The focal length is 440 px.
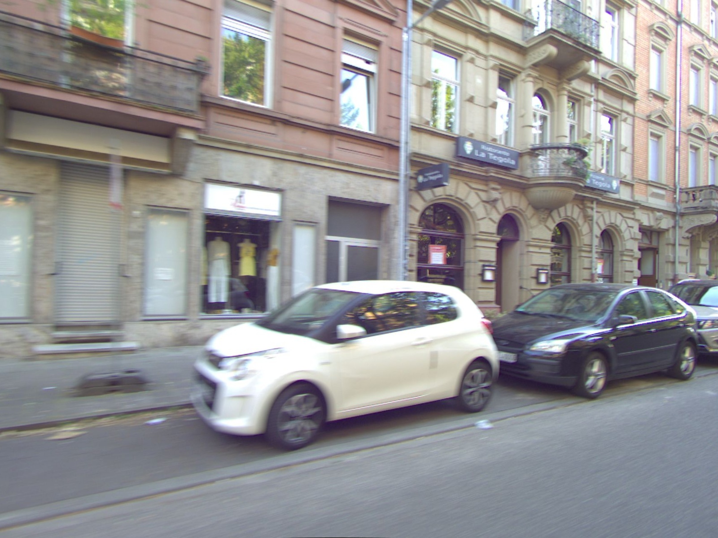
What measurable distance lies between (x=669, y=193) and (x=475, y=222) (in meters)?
11.6

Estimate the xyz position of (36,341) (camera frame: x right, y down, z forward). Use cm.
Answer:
(-524, 113, 695)

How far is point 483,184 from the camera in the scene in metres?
12.9

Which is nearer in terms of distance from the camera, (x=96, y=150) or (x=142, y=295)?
(x=96, y=150)

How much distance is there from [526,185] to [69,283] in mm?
12135

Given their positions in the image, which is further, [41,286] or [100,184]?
[100,184]

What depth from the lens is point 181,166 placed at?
799cm

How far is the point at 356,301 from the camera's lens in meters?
4.51

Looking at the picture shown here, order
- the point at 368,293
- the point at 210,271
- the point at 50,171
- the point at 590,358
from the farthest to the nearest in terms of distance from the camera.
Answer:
the point at 210,271 > the point at 50,171 > the point at 590,358 > the point at 368,293

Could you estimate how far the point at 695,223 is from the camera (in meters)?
19.9

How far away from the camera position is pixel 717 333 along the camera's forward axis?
8502 millimetres

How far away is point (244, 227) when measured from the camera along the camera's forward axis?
13.8 meters

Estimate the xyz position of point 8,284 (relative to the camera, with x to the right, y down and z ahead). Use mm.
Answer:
(-5704, 244, 6953)

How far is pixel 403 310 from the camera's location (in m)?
4.89

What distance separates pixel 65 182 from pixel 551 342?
8.16m

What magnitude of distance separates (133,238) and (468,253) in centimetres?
874

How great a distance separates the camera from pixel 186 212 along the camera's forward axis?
27.3 ft

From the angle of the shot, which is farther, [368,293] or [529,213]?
[529,213]

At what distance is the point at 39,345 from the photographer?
6.87 metres

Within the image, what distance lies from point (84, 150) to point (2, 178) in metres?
1.25

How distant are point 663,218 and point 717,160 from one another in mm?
5608

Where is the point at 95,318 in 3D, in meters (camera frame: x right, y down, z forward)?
(-4.73, 0.85, 7.73)

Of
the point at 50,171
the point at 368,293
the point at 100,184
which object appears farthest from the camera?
the point at 100,184
